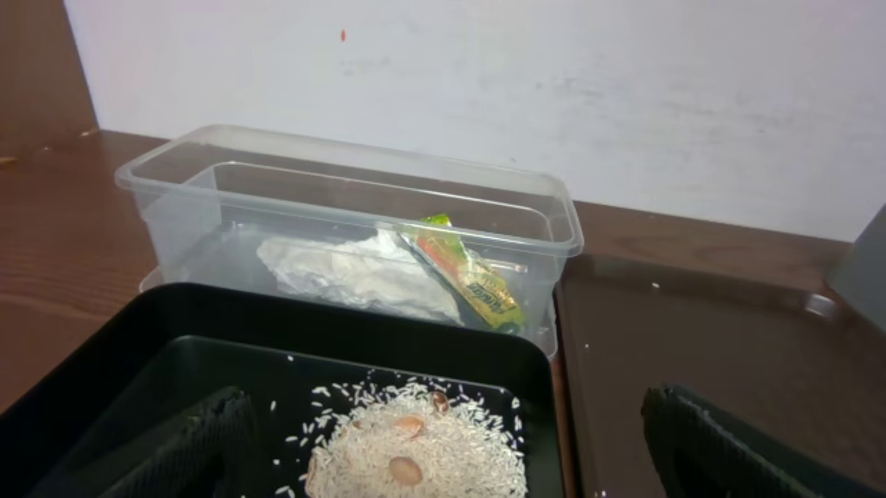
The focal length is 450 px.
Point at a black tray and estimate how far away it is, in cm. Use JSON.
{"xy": [198, 339], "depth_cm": 31.8}
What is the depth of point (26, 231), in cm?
40.5
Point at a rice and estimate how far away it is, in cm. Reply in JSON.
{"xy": [457, 447], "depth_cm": 26.7}
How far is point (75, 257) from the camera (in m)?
0.382
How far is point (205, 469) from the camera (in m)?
0.079
